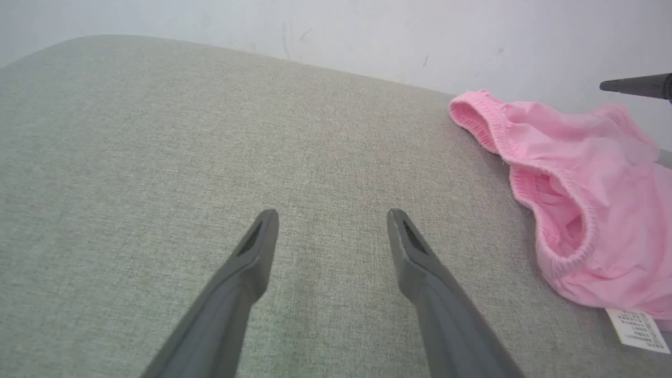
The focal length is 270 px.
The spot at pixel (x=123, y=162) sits 7.2 inches from the camera.
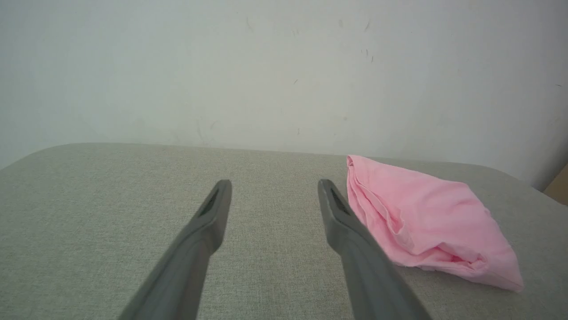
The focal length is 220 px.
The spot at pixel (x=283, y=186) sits 12.9 inches from the camera.
